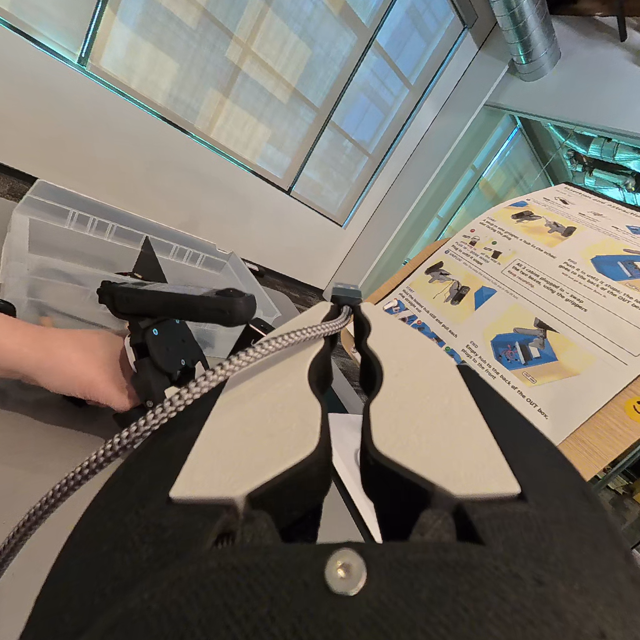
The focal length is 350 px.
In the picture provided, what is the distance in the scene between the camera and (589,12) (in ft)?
8.539

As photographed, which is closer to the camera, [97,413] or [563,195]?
[97,413]

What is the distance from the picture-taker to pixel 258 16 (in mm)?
2452

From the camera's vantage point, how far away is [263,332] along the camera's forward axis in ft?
1.050

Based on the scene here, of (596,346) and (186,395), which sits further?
(596,346)

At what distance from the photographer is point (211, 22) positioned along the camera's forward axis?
2373mm

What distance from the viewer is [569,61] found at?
2.647 m

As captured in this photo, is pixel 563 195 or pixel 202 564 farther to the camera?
pixel 563 195

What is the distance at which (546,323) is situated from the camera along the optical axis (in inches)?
14.70

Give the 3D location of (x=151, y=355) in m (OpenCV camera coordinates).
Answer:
(-0.139, 0.030, 0.309)

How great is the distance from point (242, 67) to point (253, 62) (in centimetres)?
8.9

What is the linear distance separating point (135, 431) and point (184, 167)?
302.9cm

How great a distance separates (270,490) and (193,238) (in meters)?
0.616

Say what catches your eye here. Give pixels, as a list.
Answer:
- braided grey cable (120,435)

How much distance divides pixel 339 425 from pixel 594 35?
369.6cm

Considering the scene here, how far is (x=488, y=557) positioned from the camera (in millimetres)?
49

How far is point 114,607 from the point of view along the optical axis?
0.169 ft

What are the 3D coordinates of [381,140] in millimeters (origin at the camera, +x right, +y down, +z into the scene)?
(608, -1714, 3360)
